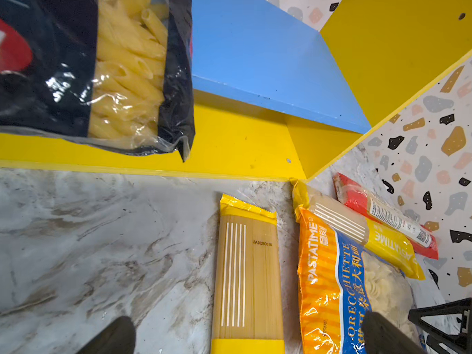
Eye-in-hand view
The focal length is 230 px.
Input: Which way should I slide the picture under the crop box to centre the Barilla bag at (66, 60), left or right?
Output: right
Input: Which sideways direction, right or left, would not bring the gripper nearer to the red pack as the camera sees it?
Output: left
